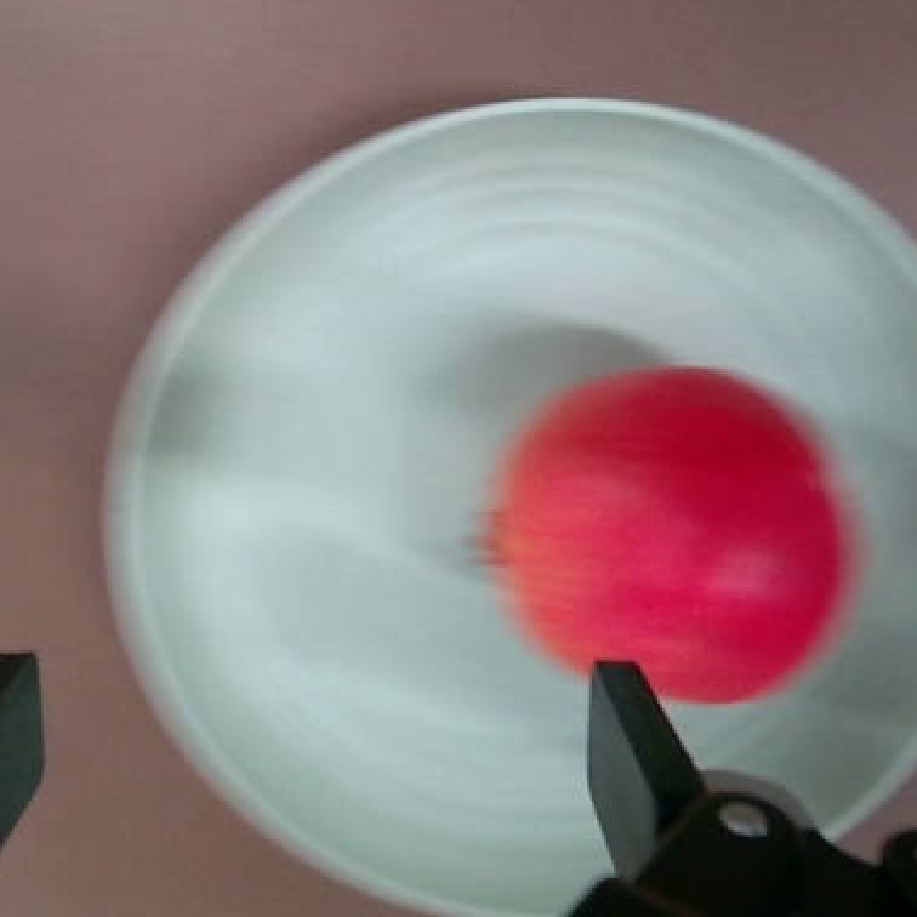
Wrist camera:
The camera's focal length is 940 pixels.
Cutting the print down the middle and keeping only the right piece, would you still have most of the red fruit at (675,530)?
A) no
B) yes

B

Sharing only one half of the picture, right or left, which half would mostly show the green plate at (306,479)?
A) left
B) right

A

